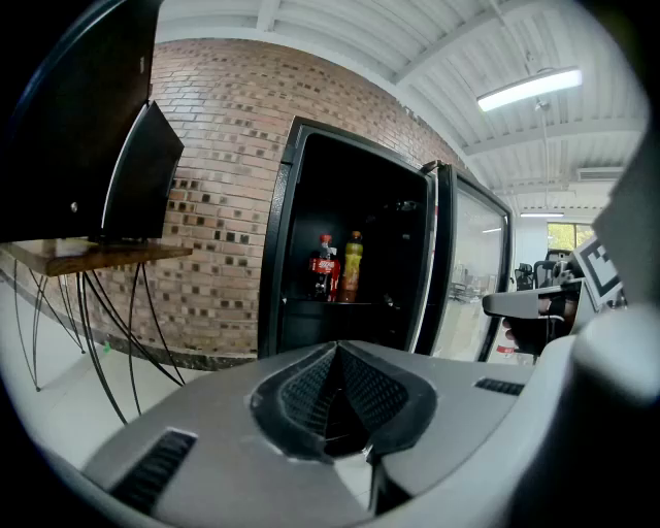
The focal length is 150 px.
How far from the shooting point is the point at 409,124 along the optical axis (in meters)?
1.222

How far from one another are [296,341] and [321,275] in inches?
15.23

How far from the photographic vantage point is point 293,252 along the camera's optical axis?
562 millimetres

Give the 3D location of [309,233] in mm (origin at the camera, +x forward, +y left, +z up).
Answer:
(576, 85, 104)

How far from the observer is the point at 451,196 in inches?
11.65

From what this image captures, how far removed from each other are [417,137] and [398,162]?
1594 mm

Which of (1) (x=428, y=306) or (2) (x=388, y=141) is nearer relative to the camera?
(1) (x=428, y=306)

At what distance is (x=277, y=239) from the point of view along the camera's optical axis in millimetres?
257

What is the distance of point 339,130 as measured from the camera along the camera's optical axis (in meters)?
0.277

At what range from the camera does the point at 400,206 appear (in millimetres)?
392

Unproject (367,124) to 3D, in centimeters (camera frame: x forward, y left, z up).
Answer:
(102.1, -29.0, 113.1)

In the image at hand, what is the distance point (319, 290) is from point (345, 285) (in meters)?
0.177

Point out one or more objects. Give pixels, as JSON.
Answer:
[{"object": "long lamp", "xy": [529, 89]}]

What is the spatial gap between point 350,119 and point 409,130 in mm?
748

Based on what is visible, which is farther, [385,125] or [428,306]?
[385,125]

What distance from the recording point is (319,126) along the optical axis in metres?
0.261

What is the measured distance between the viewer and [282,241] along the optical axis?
0.258 meters

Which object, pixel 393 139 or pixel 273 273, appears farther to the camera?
pixel 393 139
